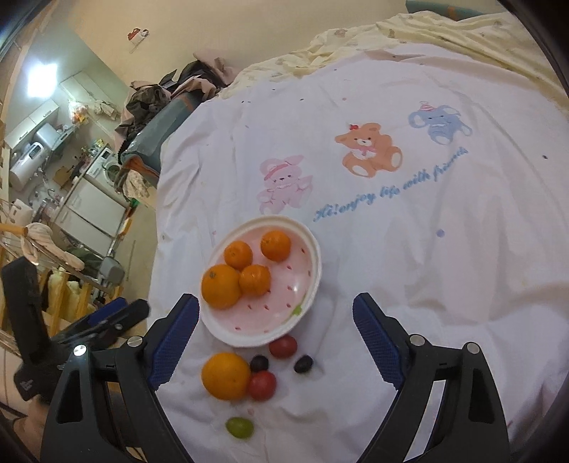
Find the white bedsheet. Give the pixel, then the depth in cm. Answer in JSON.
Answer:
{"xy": [408, 249], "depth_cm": 22.7}

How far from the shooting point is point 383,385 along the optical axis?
0.158 meters

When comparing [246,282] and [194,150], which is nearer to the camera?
[246,282]

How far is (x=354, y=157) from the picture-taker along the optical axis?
13.21 inches

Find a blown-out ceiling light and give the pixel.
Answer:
(41, 79)

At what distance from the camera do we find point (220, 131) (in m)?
0.653

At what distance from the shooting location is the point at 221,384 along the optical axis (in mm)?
204

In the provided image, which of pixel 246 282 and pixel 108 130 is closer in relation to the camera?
pixel 246 282

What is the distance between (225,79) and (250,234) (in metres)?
1.247

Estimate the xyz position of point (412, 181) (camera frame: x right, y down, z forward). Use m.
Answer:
(0.196, -0.079, 0.263)

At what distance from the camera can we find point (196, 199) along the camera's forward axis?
48.2 centimetres

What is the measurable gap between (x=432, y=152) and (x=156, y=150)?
26.64 inches

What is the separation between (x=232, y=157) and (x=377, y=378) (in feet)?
1.720

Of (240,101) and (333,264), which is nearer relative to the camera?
(333,264)

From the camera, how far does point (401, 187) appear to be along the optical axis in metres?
0.270

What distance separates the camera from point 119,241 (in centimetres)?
206.5

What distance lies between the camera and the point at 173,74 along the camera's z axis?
3.397ft

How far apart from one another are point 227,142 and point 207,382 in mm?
579

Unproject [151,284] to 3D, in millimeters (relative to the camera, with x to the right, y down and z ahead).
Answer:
(-266, 100, 407)
